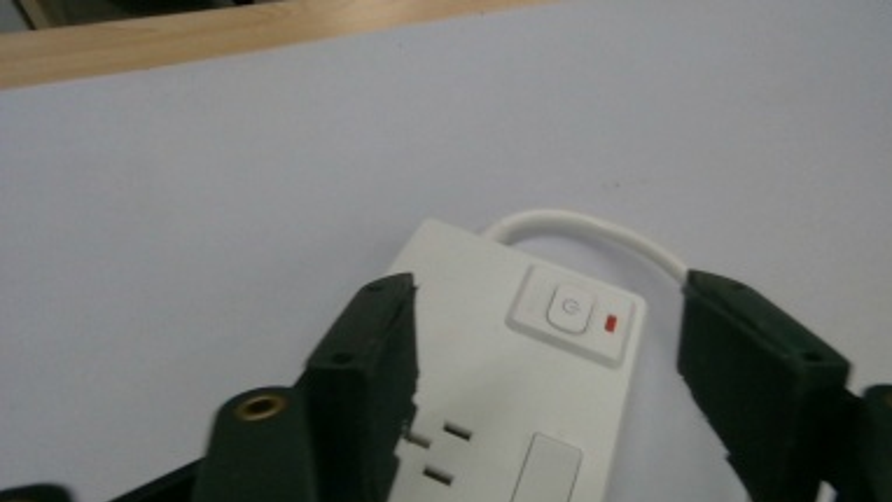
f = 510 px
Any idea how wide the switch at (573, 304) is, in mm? 13mm
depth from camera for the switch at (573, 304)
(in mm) 165mm
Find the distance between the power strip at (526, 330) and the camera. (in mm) 158mm
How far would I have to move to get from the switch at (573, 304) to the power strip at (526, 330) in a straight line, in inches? 0.7in
